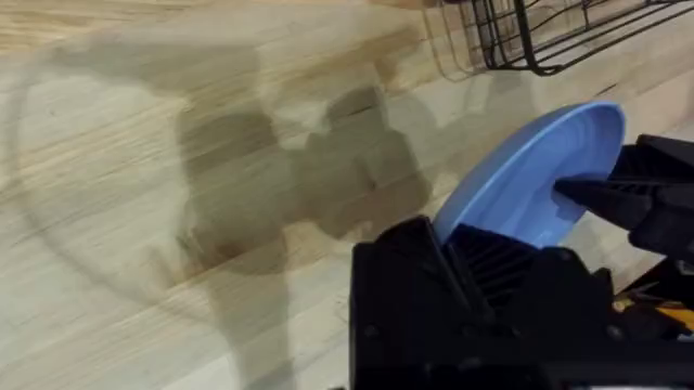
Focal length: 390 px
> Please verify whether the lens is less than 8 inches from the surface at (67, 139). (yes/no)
No.
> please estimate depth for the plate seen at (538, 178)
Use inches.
9.0 inches, roughly.
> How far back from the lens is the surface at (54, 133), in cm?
Depth: 32.3 centimetres.
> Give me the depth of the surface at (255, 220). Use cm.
That's 40.2 centimetres.
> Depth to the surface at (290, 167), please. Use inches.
It's 16.1 inches away.
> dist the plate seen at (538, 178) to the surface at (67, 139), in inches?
Close to 14.1 inches.
